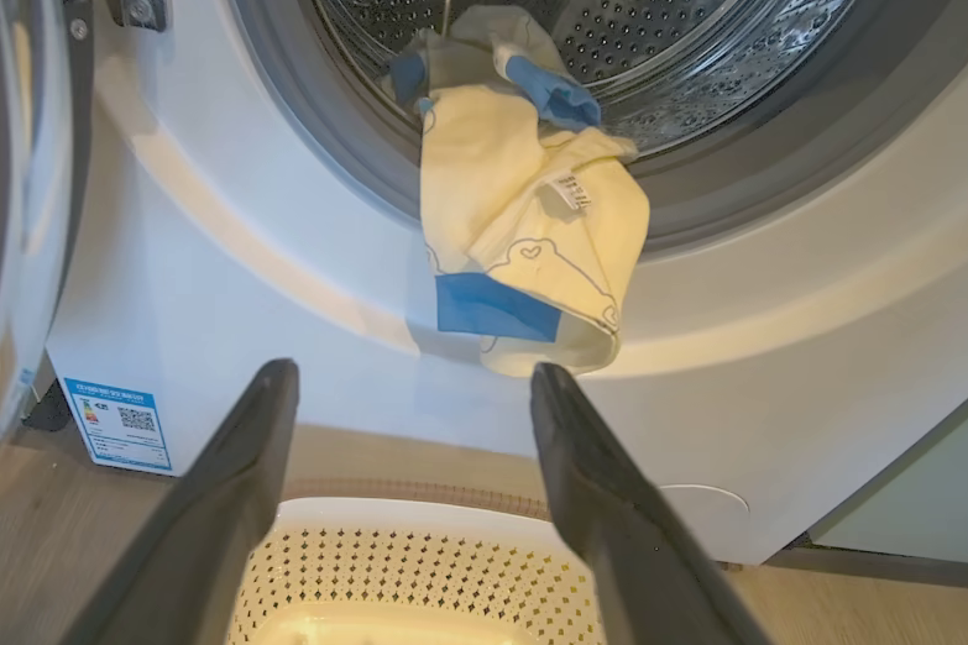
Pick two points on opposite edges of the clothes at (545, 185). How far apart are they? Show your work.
Real size ≈ 11.3 cm
Edges: (420, 211), (627, 169)
Apparent size = √((627 - 420)² + (211 - 169)²) = 211 px
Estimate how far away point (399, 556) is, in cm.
42.6
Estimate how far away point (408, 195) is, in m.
0.316
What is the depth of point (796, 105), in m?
0.301
